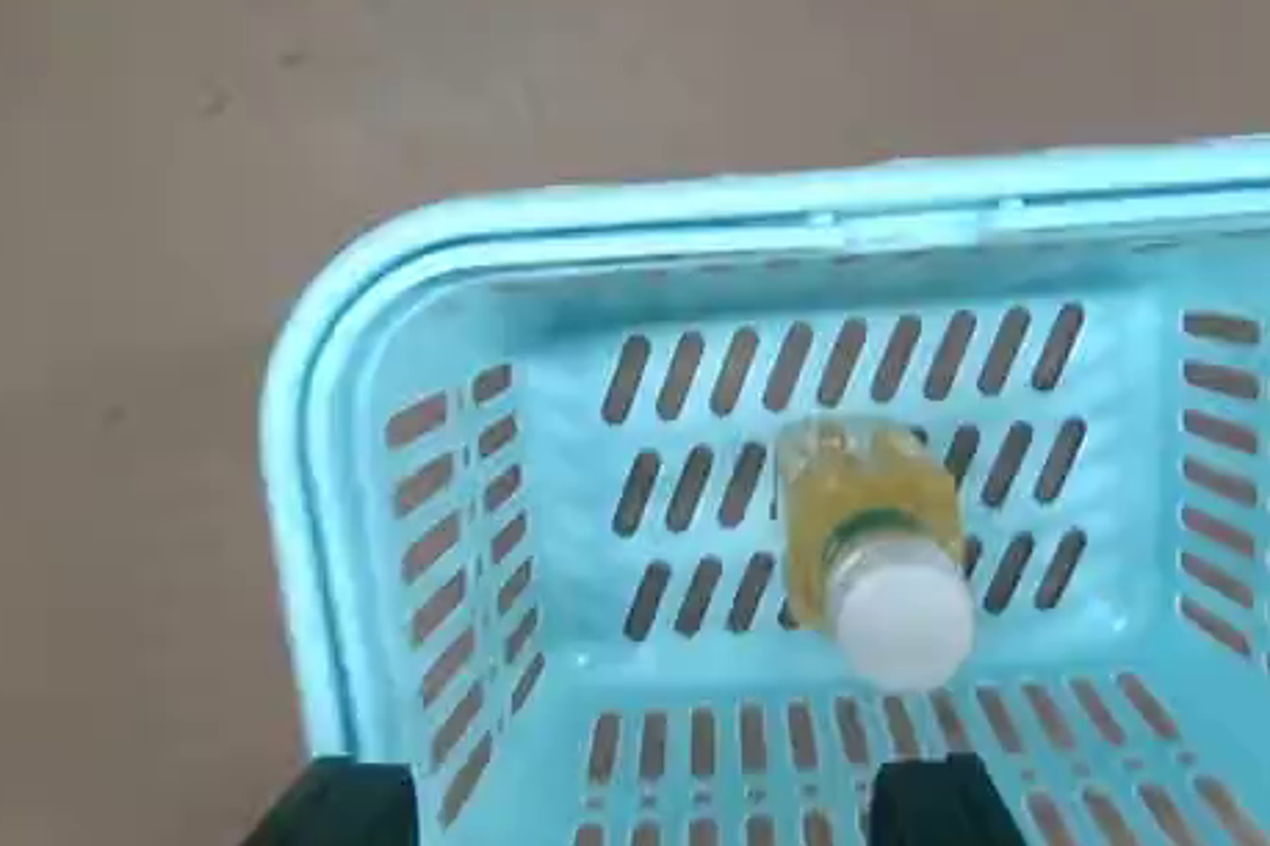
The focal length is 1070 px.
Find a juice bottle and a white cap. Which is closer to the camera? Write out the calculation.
Juice bottle: at (872, 526), depth ≈ 31.8 cm
White cap: at (897, 595), depth ≈ 28.8 cm
Compare the depths: 28.8 < 31.8
Answer: white cap
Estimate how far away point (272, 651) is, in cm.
45.7
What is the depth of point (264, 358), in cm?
43.2
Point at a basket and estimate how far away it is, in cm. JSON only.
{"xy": [1249, 391], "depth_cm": 37.5}
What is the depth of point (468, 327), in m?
0.36
